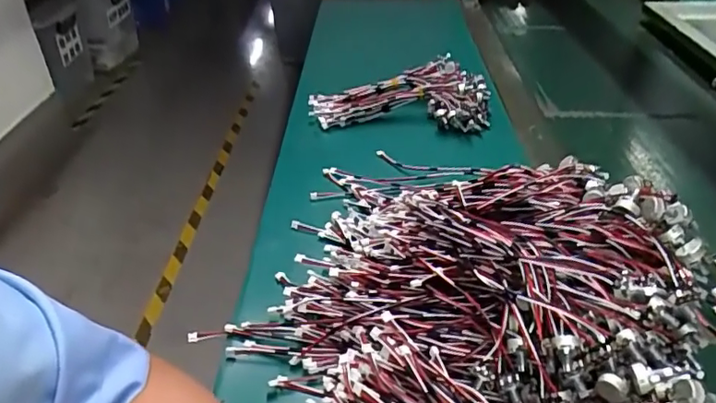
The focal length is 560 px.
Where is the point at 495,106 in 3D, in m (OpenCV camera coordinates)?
(0.184, -0.127, 0.740)

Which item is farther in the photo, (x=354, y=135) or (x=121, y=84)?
(x=121, y=84)

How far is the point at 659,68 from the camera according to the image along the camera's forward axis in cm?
99.2

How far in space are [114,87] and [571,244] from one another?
2.11 metres

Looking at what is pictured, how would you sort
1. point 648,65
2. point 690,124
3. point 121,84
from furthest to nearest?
point 121,84, point 648,65, point 690,124

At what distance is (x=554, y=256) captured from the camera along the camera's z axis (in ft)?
1.11

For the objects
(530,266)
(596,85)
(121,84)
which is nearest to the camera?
(530,266)

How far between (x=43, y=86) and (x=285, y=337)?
5.605 feet

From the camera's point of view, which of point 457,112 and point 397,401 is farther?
point 457,112

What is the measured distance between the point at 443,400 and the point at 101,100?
2.09m

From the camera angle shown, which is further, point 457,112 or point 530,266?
point 457,112

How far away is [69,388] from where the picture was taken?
29.3 cm

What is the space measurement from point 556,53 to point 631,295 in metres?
0.89

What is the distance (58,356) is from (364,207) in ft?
1.06

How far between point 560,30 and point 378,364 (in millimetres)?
885

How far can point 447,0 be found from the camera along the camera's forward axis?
4.004 feet

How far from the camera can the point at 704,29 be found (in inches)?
41.63

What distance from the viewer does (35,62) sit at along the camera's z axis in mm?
1748

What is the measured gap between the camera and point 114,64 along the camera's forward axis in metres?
2.35

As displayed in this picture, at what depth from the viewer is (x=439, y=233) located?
41.2 centimetres

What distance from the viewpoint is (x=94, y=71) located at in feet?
7.68

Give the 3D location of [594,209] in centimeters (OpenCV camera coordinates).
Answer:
(16.0, 0.6, 36.9)

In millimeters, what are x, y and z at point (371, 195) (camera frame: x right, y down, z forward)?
(15, -7, 589)
